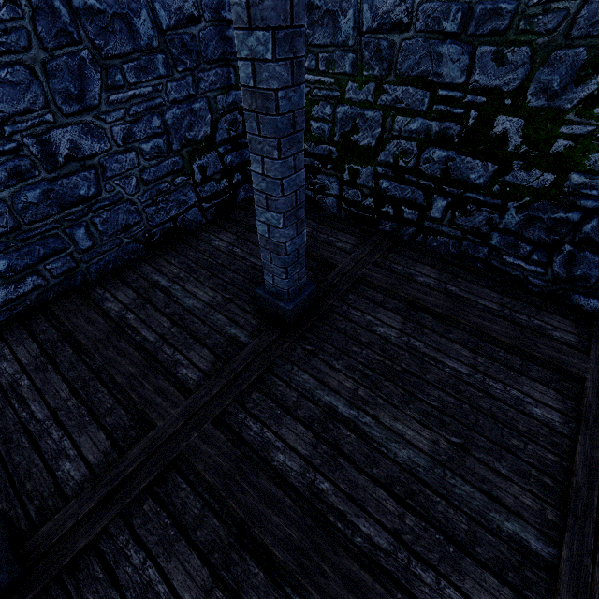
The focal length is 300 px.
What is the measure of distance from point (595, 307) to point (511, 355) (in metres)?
1.36

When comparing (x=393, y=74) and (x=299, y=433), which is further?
(x=393, y=74)

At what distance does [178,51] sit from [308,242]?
306 centimetres

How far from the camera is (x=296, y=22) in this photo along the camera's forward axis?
1.92 m

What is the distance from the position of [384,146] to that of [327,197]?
1392 mm

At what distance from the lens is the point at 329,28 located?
3.92m

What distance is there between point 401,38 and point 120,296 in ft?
15.5

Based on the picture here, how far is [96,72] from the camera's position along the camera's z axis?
3.39 m

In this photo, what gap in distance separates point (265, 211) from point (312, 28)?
3.17 m

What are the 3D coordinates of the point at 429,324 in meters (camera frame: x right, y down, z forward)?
(1.57, 0.30, 3.63)

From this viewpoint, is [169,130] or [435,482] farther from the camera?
[169,130]

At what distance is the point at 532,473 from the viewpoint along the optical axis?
2459 millimetres

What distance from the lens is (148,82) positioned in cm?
382

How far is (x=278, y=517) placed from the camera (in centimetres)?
225

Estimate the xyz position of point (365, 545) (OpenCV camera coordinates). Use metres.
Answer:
(0.47, 1.76, 2.15)

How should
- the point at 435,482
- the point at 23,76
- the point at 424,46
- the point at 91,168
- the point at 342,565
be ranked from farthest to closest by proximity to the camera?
the point at 91,168
the point at 424,46
the point at 23,76
the point at 435,482
the point at 342,565

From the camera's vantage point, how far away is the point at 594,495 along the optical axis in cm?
231

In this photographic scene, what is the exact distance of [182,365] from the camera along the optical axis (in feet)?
10.7

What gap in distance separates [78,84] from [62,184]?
3.64ft

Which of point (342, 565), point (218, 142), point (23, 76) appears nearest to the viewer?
point (342, 565)

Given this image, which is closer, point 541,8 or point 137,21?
point 541,8

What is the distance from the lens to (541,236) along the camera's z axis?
365 centimetres

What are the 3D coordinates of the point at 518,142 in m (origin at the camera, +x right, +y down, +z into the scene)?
(2.45, -1.76, 3.36)
